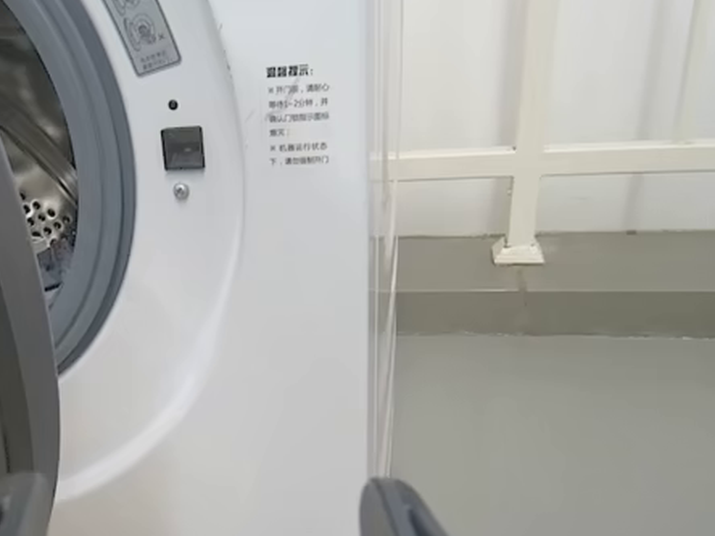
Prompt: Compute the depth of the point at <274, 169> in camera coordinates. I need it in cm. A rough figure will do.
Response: 39 cm

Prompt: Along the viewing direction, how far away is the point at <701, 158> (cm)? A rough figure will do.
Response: 127 cm

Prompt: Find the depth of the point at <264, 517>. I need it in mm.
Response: 468 mm

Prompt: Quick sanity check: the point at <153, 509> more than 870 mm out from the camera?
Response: no

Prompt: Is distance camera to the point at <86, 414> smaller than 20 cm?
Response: no

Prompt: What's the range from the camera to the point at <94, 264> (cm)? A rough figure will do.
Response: 43 cm

